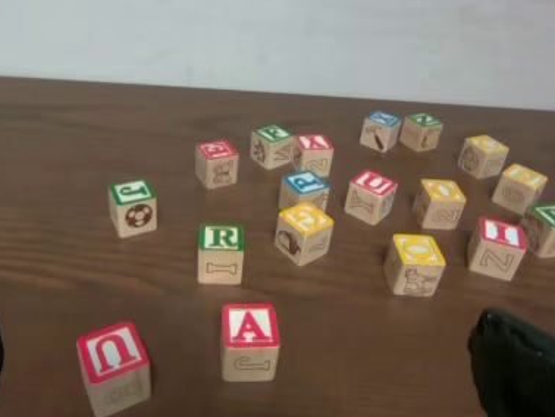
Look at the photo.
If I put my fingers on the right side of the block located at (113, 356), from the camera's view, are they between the block located at (113, 356) and the cube located at (413, 267)?
Answer: yes
On the horizontal interval spanning the centers of the block located at (113, 356) and the cube located at (413, 267), which end, left or right, is the block located at (113, 356) at?
Answer: left
